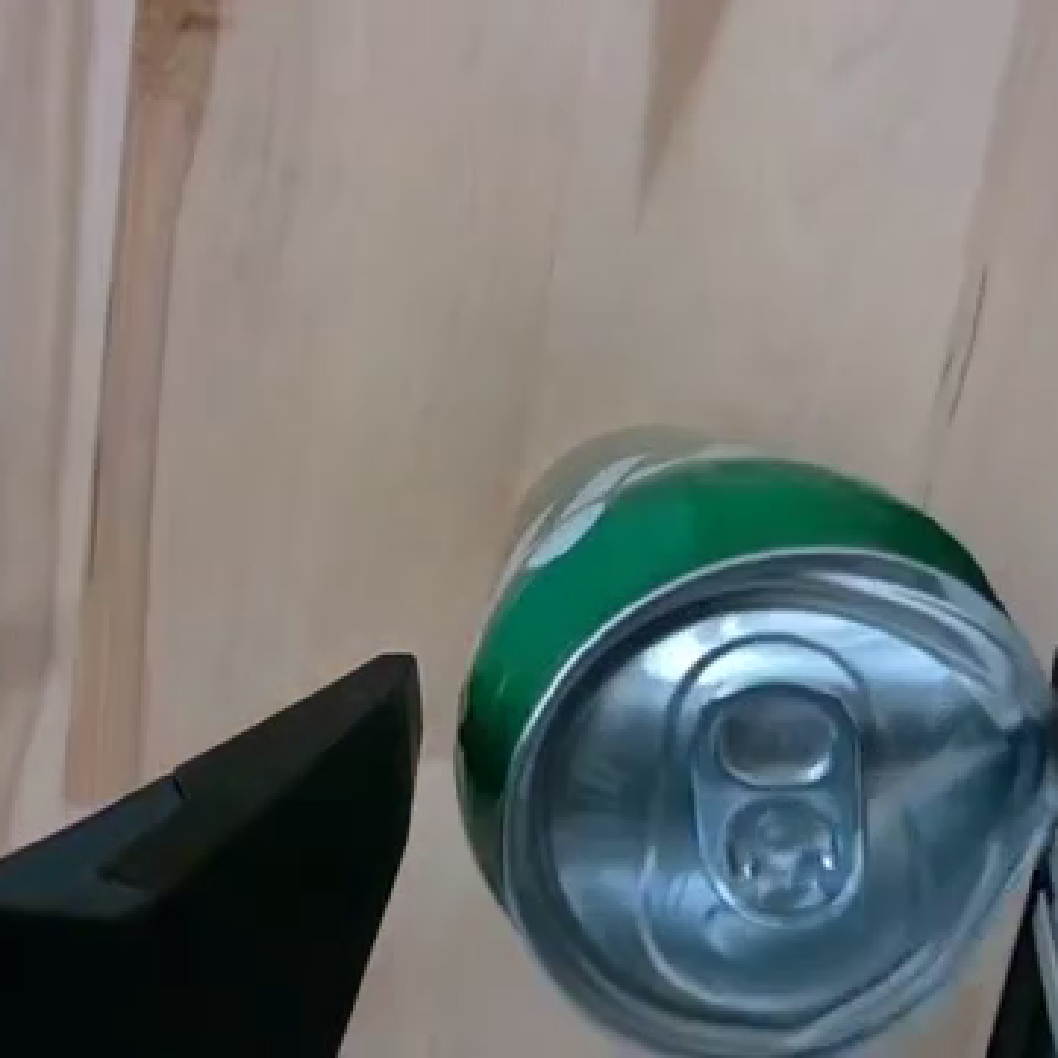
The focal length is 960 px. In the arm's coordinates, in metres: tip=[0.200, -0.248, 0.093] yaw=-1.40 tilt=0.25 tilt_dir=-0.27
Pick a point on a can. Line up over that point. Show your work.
Can: pixel (762, 794)
Where the gripper would land: (723, 703)
Error right in the image ~ -0.001 m
Error up in the image ~ -0.003 m
Image right, in the arm's axes = (cos(yaw), sin(yaw)) = (cos(-1.40), sin(-1.40)) = (0.170, -0.985)
Image up, in the arm's axes = (-sin(yaw), cos(yaw)) = (0.985, 0.170)
Move = error right * image right + error up * image up = -0.001 * (0.170, -0.985) + (-0.003) * (0.985, 0.170) = (-0.003, 0.000) m
Goal = tip + move = (0.200, -0.248) + (-0.003, 0.000) = (0.197, -0.248) m
Distance to move = sqrt((-0.003)**2 + 0.000**2) = 0.003 m
Lined up before the move (within 0.02 m)? 0.003 < 0.02, so yes
